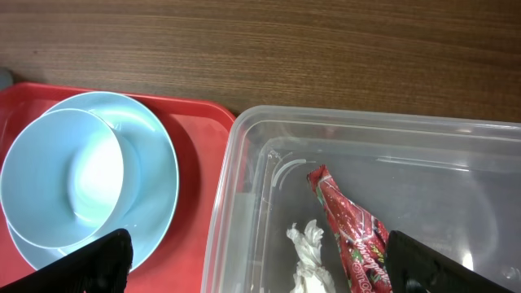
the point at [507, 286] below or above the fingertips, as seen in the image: below
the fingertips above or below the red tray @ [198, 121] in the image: below
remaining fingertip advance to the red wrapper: 0.093 meters
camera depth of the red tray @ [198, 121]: 0.266 meters
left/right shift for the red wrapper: 0.083 meters right
